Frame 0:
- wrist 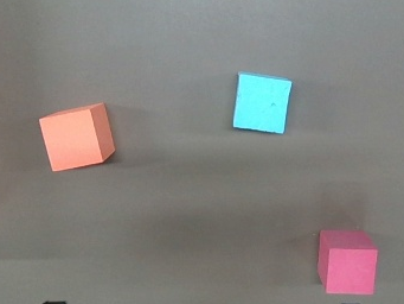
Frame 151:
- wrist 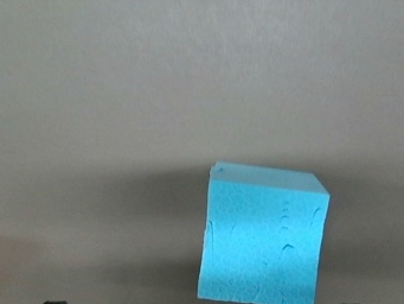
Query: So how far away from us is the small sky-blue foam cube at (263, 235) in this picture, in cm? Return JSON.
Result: {"value_cm": 22.2}
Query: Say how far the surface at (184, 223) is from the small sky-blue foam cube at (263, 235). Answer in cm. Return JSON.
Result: {"value_cm": 7.4}
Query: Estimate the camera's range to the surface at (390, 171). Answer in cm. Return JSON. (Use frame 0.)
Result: {"value_cm": 57.3}
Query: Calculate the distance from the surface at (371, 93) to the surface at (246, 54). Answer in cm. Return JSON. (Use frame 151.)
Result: {"value_cm": 7.7}
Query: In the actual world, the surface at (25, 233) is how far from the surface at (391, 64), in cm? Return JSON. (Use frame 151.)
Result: {"value_cm": 24.4}
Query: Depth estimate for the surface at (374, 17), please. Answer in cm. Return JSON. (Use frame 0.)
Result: {"value_cm": 53.2}
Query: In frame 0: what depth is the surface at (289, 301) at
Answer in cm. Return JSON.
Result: {"value_cm": 62.1}
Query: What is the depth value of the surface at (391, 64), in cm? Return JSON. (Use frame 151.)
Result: {"value_cm": 26.1}
